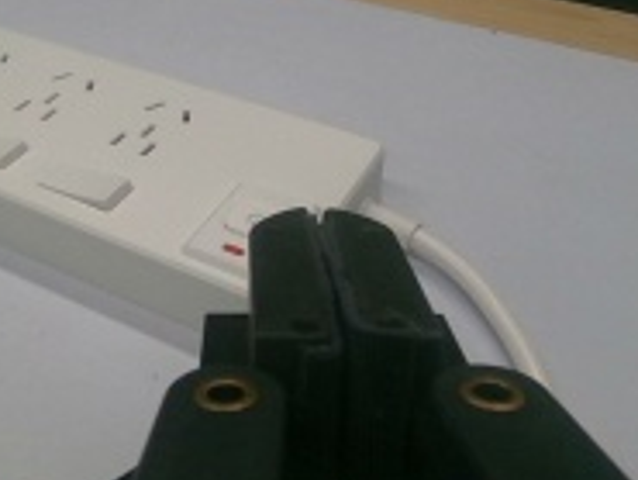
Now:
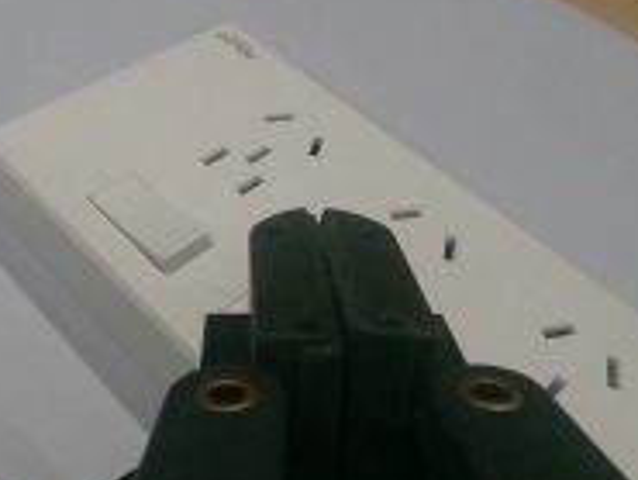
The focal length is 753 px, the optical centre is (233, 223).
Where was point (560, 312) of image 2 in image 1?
[158, 97]
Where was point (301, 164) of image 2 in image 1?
out of view
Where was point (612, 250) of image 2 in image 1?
[228, 85]
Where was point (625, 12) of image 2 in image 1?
out of view
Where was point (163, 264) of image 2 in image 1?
out of view
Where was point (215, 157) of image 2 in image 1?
out of view
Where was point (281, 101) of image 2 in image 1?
out of view
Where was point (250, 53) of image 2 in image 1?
out of view
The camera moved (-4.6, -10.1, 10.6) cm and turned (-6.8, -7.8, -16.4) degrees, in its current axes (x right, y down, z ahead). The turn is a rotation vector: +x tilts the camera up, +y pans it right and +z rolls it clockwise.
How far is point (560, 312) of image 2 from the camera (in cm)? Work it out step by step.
Match in image 1: (158, 97)
Lens distortion: small
With the camera's turn undone = (158, 97) rotated by (6.8, 7.8, 16.4) degrees = (311, 2)
Shift in y = 2 - 312 = -310 px
Pixels from centre = 2 - 223 = -221 px
Depth = (focal length * move down - pixels from centre * move ahead) / shift = (753 * (-10.1) - (-221) * 10.6) / (-310) = (-7605.3 - (-2342.6)) / (-310) = -5262.7 / (-310) = 17.0 cm
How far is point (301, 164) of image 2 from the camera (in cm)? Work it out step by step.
Match in image 1: out of view, so can't triangulate
Depth ~ 19.3 cm
